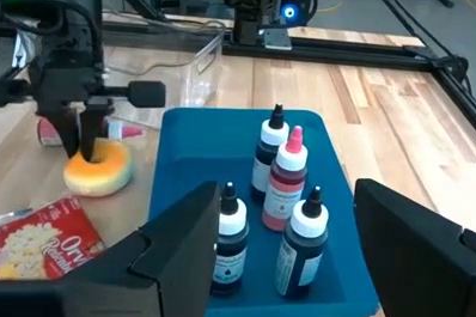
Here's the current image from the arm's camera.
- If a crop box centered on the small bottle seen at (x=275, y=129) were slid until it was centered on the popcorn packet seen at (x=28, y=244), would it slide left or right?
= left
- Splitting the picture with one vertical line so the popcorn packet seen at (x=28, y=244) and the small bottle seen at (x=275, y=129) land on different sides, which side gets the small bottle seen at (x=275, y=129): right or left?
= right
